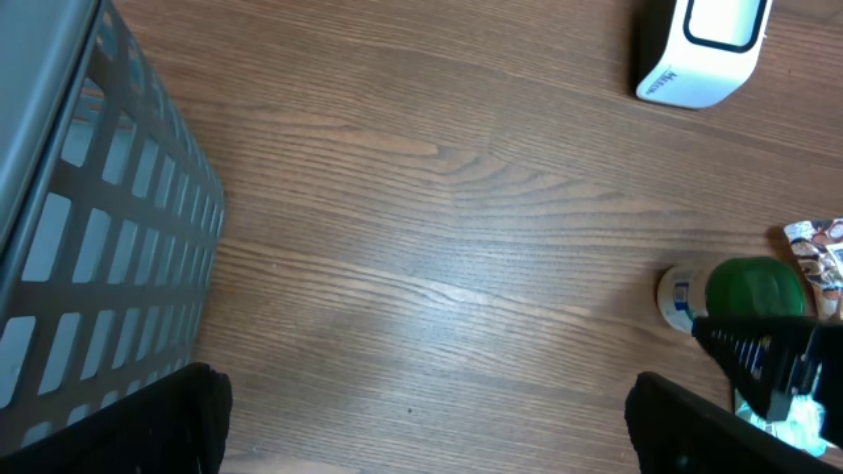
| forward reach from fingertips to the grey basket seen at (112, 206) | 0.07 metres. |
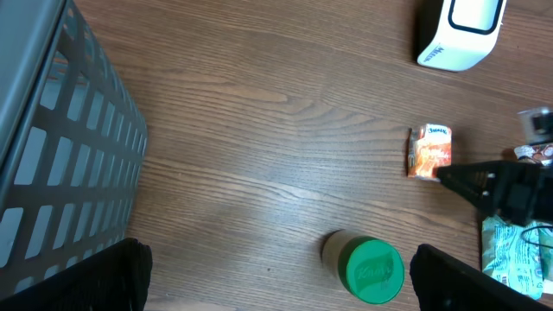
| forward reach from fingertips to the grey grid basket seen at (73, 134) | 0.07 metres. |
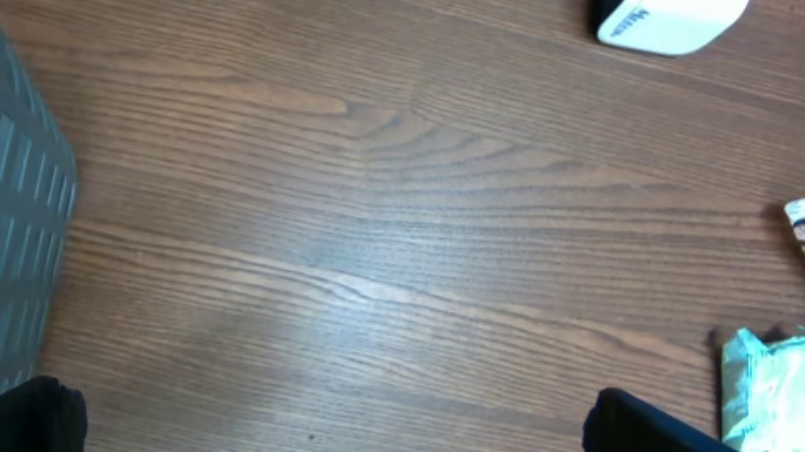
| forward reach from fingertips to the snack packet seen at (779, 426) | 0.21 metres. |
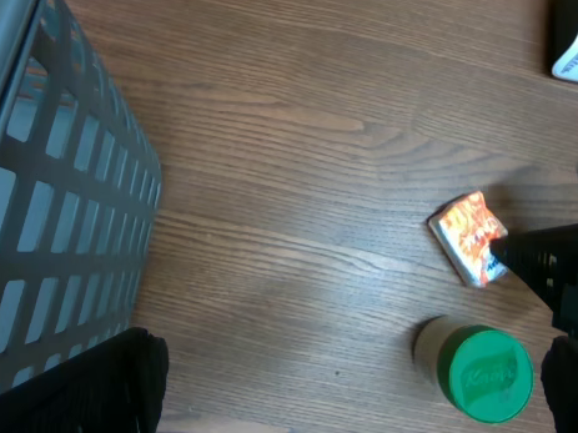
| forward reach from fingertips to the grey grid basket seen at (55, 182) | 0.07 metres. |
